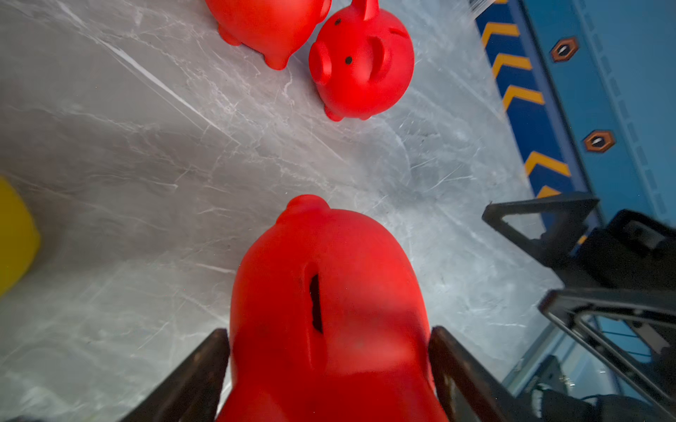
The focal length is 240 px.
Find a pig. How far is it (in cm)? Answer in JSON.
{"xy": [362, 56], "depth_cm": 22.2}
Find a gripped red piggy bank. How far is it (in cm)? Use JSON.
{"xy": [329, 328], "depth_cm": 8.3}
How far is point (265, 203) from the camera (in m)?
0.242
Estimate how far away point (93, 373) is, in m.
0.162
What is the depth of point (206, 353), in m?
0.078
